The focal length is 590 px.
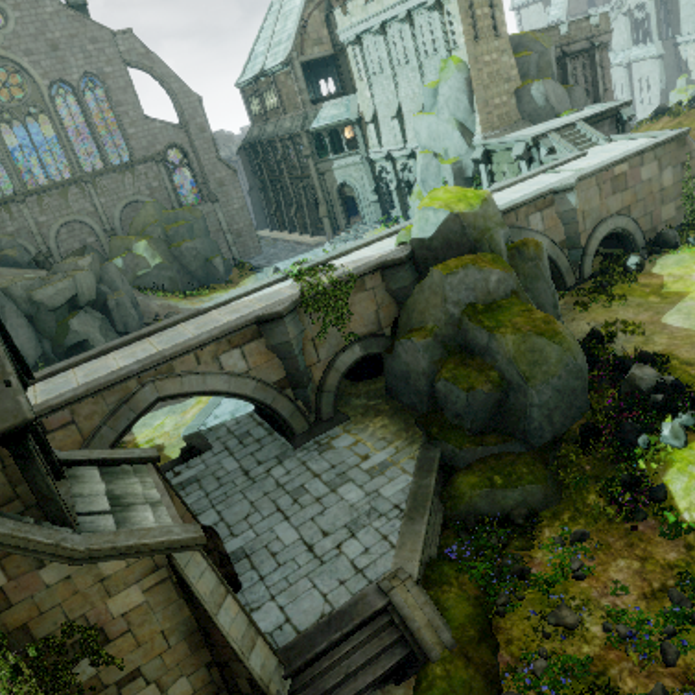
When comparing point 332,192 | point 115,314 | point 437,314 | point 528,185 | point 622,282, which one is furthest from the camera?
point 332,192

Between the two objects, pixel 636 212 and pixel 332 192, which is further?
pixel 332 192

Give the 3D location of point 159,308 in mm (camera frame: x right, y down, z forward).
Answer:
(-13164, -2835, 41887)

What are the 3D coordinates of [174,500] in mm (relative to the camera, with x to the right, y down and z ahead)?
(-4464, 3919, 15656)

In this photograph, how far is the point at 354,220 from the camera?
172 ft

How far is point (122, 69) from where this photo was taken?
45.8 metres

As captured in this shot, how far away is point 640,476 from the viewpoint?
15.5m

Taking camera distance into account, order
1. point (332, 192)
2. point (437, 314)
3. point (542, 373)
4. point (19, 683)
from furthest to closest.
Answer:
point (332, 192)
point (437, 314)
point (542, 373)
point (19, 683)

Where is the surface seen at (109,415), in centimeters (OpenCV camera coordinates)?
(-720, 202, 1831)

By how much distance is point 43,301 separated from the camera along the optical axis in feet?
111

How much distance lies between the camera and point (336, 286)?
2113 cm

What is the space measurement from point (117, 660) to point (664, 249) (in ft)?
90.4

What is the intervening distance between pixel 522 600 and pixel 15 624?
10.6m

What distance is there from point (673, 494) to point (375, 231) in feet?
120

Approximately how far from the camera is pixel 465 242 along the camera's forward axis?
20.8 metres

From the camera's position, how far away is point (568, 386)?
17.3 metres

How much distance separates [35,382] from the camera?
801 inches

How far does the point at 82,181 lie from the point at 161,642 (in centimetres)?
4253

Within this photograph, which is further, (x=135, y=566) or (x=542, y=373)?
(x=542, y=373)

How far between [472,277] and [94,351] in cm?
1344

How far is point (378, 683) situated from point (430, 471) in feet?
20.1

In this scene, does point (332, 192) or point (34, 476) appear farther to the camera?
point (332, 192)

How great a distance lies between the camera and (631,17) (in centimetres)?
6493
